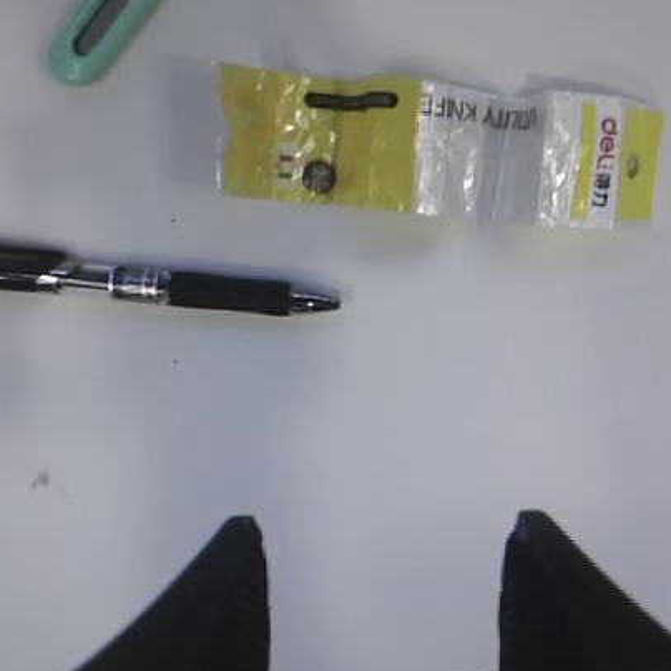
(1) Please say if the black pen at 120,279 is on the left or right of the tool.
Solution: Left.
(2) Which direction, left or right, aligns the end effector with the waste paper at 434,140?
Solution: Right.
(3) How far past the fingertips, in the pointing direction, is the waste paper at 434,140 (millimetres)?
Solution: 148 millimetres.
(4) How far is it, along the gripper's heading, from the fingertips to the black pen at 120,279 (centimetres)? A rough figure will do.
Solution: 15 centimetres.
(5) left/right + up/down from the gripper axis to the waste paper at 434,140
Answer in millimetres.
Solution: 19 millimetres to the right and 34 millimetres up.
